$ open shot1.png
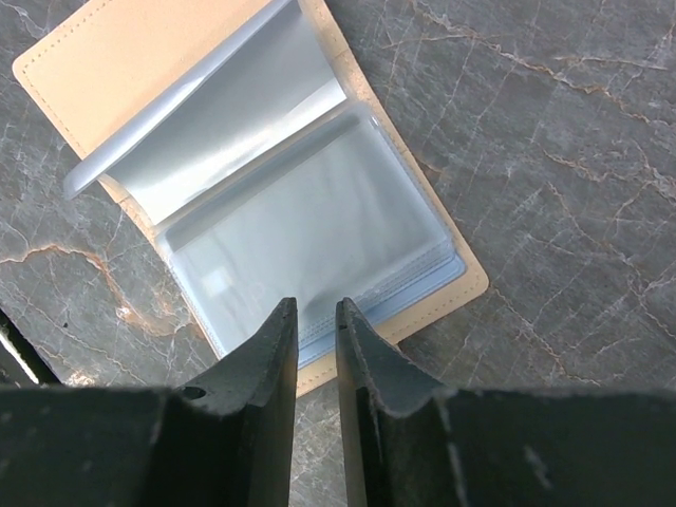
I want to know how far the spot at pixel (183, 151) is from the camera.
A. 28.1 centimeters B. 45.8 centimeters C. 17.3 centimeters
C. 17.3 centimeters
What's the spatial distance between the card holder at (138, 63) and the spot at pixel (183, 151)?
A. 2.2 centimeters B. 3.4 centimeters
B. 3.4 centimeters
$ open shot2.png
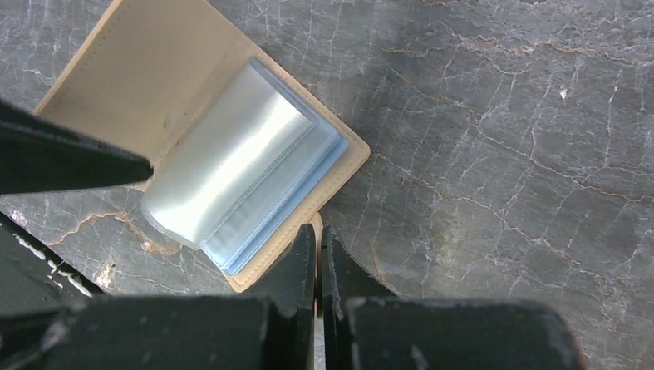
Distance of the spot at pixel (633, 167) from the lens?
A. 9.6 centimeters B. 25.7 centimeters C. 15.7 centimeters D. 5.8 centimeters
C. 15.7 centimeters
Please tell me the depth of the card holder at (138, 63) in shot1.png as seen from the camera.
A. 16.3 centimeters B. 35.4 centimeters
A. 16.3 centimeters
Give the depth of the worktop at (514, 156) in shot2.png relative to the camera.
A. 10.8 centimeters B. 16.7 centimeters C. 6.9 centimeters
B. 16.7 centimeters
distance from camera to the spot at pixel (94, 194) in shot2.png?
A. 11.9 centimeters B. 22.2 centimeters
B. 22.2 centimeters
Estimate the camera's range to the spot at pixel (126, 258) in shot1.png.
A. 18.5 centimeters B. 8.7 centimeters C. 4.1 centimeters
A. 18.5 centimeters
